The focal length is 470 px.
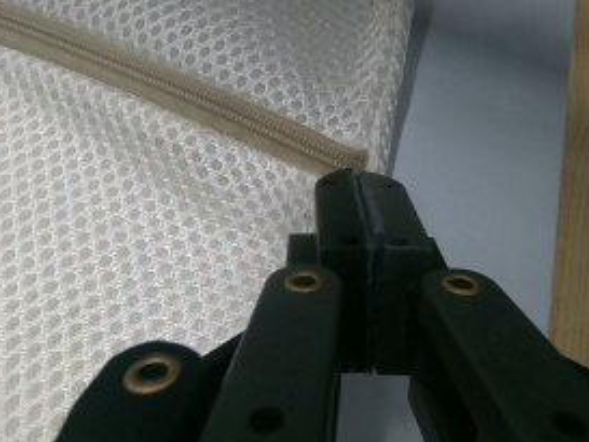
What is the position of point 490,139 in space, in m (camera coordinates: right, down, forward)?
(0.055, -0.023, 0.128)

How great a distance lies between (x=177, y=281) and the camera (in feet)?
0.336

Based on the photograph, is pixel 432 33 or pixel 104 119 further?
pixel 432 33

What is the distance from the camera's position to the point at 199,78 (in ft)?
0.405

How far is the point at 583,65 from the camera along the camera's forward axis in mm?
151

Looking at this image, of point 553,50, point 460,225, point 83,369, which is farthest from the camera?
point 553,50

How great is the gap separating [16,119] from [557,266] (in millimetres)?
143

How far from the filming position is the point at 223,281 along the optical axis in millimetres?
103

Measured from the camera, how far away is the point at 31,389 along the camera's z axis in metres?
0.091

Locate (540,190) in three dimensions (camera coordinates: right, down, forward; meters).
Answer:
(0.065, -0.008, 0.120)

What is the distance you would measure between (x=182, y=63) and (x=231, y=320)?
0.230ft

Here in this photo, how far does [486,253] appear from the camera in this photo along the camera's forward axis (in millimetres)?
111

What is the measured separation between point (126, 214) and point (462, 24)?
0.401 ft

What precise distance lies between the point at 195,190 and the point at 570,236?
0.097 m

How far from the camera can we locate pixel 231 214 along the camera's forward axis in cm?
11.0

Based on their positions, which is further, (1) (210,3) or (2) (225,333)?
(1) (210,3)

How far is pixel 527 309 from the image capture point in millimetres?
105

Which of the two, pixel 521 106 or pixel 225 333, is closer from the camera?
pixel 225 333

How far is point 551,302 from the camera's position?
10.9 cm

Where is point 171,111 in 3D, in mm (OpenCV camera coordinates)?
(-31, -28, 120)

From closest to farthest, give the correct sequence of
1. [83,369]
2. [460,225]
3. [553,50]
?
1. [83,369]
2. [460,225]
3. [553,50]

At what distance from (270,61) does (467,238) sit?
7.0cm

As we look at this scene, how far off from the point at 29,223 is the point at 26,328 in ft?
0.084
